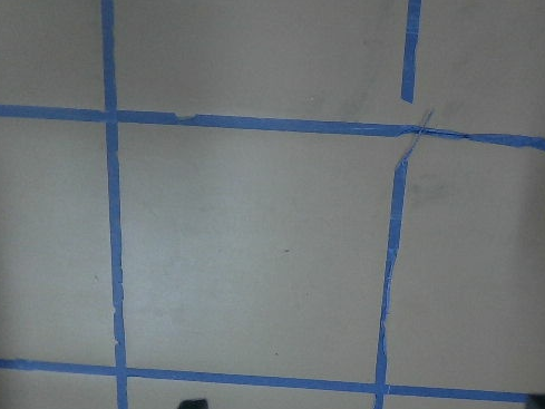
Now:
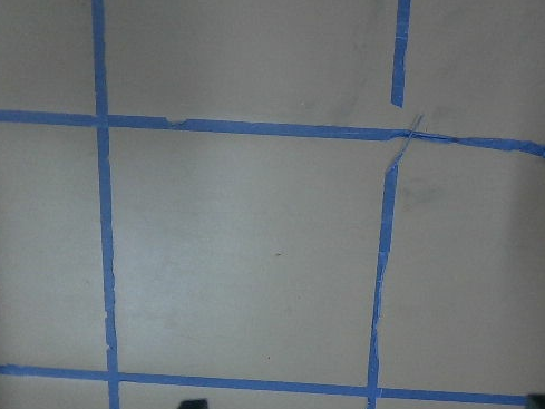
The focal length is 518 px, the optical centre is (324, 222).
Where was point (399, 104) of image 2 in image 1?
[409, 99]
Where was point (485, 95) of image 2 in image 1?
[496, 90]
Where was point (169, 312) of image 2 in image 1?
[178, 308]
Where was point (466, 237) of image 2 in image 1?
[476, 234]
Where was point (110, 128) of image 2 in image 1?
[119, 124]
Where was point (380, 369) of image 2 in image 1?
[388, 366]
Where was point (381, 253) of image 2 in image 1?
[390, 250]
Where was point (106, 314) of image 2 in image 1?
[114, 310]
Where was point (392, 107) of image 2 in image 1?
[402, 103]
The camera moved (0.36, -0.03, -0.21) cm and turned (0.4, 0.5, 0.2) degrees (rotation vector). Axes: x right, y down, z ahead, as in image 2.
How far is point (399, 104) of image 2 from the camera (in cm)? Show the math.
In image 1: (409, 99)
Lens distortion: small
With the camera's turn undone = (409, 99) rotated by (-0.4, -0.5, -0.2) degrees = (404, 103)
Shift in x = 404 - 399 = 5 px, too small to triangulate
Depth: about 42.1 cm
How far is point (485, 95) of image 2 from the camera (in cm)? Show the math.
In image 1: (496, 90)
Lens distortion: small
With the camera's turn undone = (496, 90) rotated by (-0.4, -0.5, -0.2) degrees = (490, 94)
Shift in x = 490 - 485 = 5 px, too small to triangulate
Depth: about 41.8 cm
